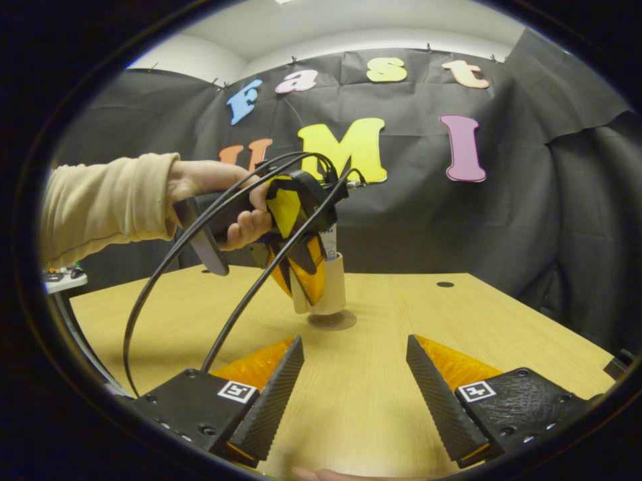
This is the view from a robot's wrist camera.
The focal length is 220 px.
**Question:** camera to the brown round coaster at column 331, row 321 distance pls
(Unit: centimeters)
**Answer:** I'd say 38.4 centimeters.

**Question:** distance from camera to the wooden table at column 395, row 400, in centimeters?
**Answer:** It's about 16.0 centimeters away.

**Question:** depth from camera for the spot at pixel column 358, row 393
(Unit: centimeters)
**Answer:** Close to 18.2 centimeters.

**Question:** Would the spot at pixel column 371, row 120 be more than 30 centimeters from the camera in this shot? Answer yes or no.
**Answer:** yes

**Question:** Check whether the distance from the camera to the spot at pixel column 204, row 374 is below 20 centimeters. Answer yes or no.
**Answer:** yes

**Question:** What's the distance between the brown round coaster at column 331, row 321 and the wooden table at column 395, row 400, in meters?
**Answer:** About 0.233 meters.

